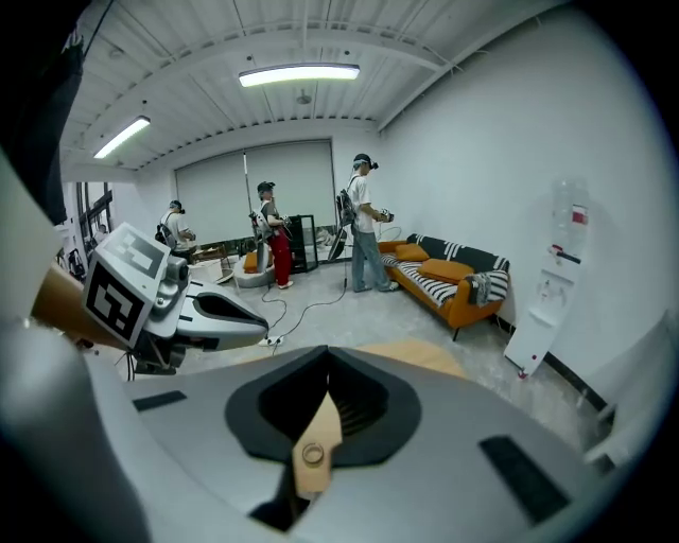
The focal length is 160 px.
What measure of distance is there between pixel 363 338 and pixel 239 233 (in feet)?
9.76

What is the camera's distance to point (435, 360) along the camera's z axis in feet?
1.75

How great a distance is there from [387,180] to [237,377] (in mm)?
3455

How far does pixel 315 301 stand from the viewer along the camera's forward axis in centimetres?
194.8

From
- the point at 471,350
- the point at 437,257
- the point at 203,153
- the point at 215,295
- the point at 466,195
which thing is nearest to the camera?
the point at 215,295

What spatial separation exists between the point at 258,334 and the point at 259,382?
128 mm

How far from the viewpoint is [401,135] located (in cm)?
202.7

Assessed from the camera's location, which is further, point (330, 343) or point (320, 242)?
point (320, 242)

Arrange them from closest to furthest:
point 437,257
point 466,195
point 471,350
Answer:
point 471,350, point 466,195, point 437,257

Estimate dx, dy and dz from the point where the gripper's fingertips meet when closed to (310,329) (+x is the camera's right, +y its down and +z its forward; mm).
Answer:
(-183, 499, 1360)

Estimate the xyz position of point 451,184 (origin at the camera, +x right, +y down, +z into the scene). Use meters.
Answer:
(1.414, -1.019, 1.482)

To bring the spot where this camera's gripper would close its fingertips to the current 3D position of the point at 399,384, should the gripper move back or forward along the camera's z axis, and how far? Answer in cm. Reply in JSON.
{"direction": "back", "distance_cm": 4.8}

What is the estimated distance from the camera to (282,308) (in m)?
1.84

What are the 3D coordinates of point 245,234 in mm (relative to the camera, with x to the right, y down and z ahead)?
(-1694, -725, 2964)

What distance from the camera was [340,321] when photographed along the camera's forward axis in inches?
60.87

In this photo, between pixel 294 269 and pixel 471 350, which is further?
pixel 294 269

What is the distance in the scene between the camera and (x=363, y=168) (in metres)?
1.58

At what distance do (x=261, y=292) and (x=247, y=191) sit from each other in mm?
1964

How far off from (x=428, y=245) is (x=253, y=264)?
2737 millimetres

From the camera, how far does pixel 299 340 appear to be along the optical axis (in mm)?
1321

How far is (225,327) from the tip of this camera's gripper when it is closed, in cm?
11.3

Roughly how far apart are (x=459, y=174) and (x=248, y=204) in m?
3.34

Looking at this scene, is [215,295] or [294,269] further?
[294,269]

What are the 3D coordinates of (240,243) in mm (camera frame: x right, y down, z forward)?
(-1824, -562, 2993)

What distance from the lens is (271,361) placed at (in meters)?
0.08

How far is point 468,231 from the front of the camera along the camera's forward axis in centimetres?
141.5

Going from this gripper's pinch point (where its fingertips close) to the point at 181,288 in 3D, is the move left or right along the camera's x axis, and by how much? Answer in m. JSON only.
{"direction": "left", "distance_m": 0.162}
